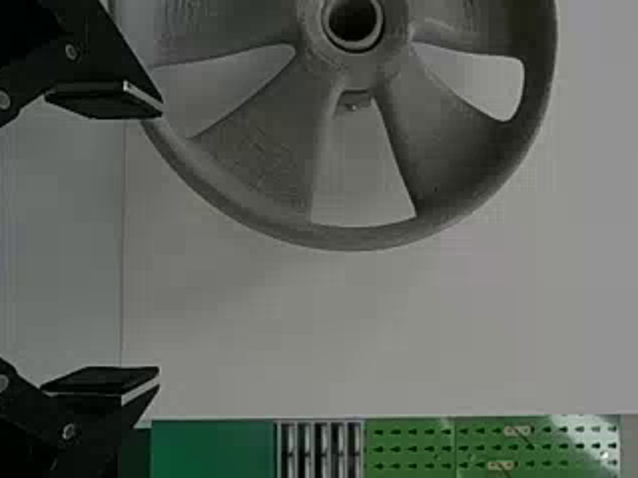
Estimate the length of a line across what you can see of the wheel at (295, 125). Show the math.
Actual size ≈ 25.4 cm
Opposite edges: (144, 125), (539, 125)
Apparent size = 539 - 144 = 395 px
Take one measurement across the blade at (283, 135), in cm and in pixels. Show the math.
Actual size ≈ 8.8 cm
Opposite edges: (245, 182), (333, 74)
Apparent size = sqrt((333 - 245)^2 + (182 - 74)^2) = 139 px
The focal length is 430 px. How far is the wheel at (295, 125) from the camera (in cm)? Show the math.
Distance = focal length * actual size / apparent size = 430 * 25.4 / 395 = 27.7 cm
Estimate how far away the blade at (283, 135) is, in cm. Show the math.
Distance = focal length * actual size / apparent size = 430 * 8.8 / 139 = 27.2 cm
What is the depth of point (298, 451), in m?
1.068
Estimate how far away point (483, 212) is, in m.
0.385
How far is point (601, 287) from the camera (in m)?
0.387
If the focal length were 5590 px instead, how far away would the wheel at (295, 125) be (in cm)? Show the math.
Distance = focal length * actual size / apparent size = 5590 * 25.4 / 395 = 359.5 cm
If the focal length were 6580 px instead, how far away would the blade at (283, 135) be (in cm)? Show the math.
Distance = focal length * actual size / apparent size = 6580 * 8.8 / 139 = 416.6 cm
